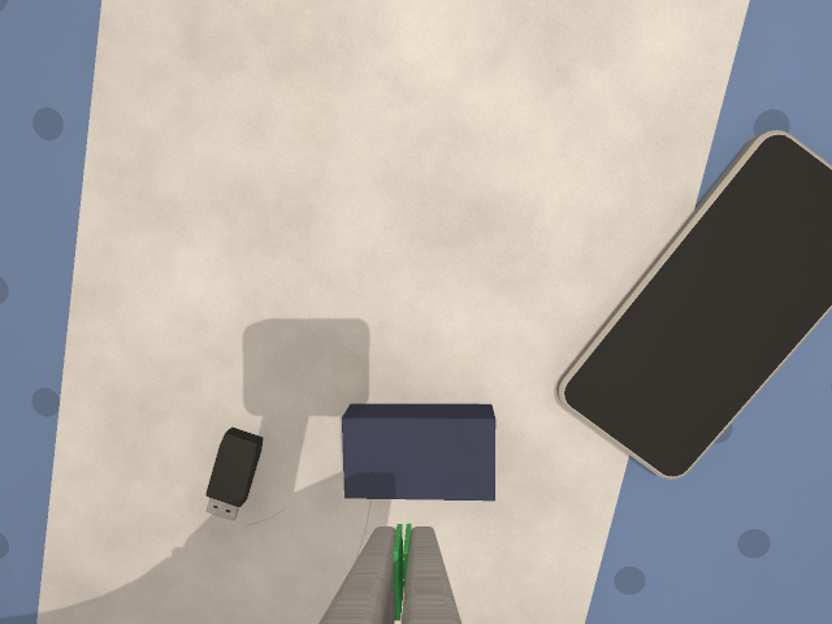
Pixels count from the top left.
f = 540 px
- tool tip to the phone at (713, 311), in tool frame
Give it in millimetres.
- Right 123 mm, up 55 mm, forward 95 mm
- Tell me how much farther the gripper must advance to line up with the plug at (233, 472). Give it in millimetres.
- 102 mm
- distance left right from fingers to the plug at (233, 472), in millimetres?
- Left 85 mm
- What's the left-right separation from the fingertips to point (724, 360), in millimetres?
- Right 129 mm
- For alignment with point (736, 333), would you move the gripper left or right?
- Right
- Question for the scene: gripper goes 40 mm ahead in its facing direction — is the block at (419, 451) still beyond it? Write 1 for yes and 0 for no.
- 1
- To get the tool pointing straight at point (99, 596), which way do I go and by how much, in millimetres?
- Left 161 mm, down 92 mm
